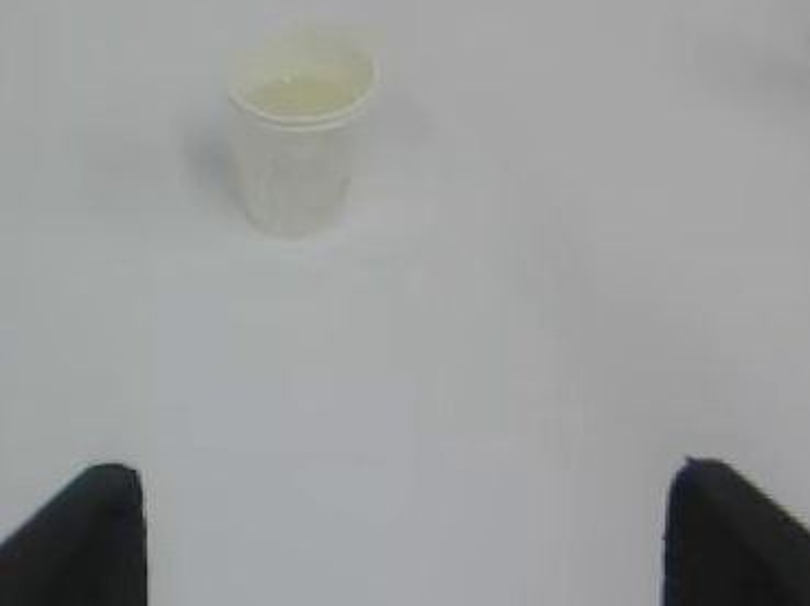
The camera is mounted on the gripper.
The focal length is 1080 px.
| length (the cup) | 10.1 cm |
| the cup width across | 5.4 cm |
